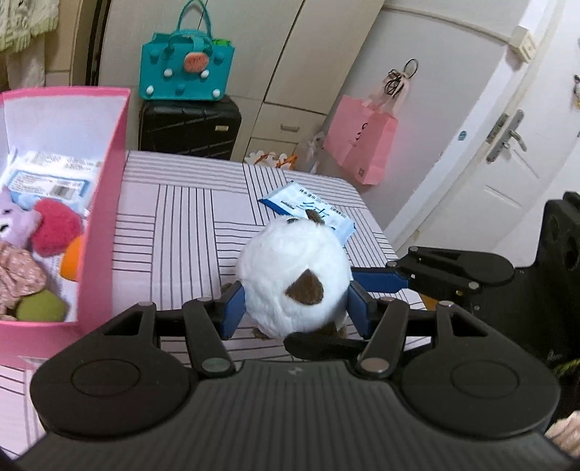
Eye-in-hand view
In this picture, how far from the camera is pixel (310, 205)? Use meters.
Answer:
0.397 m
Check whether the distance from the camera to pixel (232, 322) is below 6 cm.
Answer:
no
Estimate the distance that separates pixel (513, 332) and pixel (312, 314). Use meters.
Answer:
0.111 m
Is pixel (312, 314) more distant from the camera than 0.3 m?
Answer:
no
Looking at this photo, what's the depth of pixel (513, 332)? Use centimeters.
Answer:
9.7 cm
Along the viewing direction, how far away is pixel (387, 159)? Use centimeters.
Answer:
91.1 cm
